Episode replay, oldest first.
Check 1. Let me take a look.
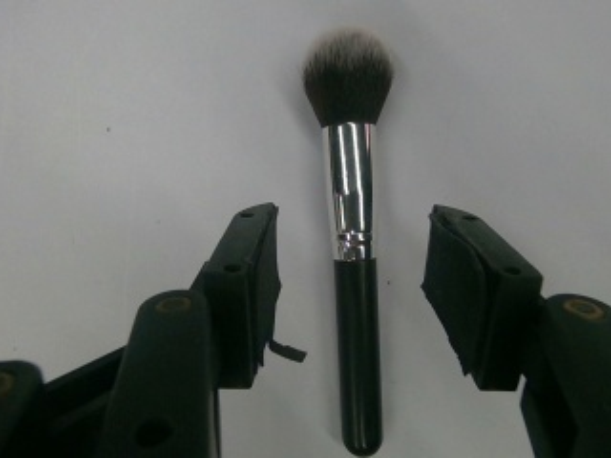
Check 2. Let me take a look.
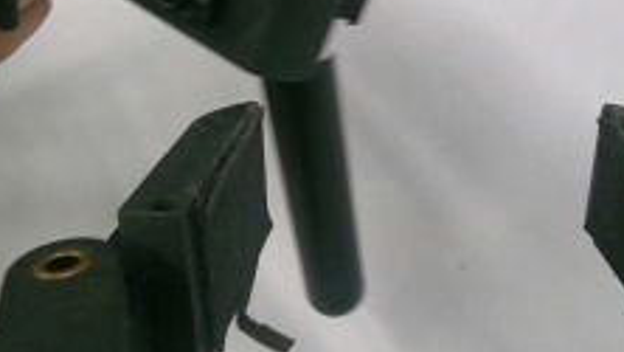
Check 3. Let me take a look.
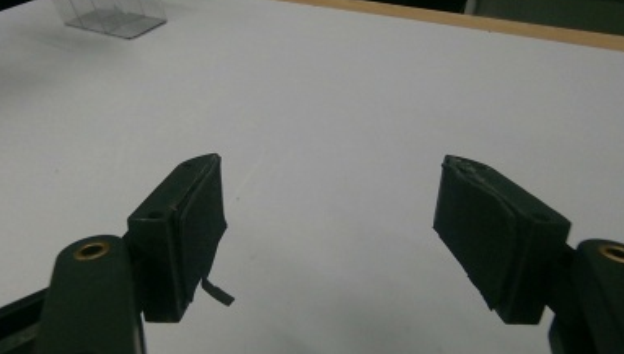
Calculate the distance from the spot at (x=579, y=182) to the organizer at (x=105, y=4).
44.1cm.

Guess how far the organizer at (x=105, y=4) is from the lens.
36.1cm.

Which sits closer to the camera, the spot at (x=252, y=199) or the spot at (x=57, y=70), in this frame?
The spot at (x=252, y=199).

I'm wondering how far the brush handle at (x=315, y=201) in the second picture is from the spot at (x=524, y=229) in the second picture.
9.8cm.

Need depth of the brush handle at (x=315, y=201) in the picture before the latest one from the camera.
14.4cm.

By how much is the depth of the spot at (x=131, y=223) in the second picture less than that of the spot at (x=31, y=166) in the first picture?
10.1cm.

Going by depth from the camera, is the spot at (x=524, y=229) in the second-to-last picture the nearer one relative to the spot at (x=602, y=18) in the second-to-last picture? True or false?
True.

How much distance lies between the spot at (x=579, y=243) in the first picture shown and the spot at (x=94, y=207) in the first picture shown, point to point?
20.3cm.

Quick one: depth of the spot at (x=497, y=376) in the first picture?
7.8cm.

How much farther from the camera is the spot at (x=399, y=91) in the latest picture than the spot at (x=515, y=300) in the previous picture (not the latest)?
8.4cm.

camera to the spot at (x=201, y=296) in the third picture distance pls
16.3cm.

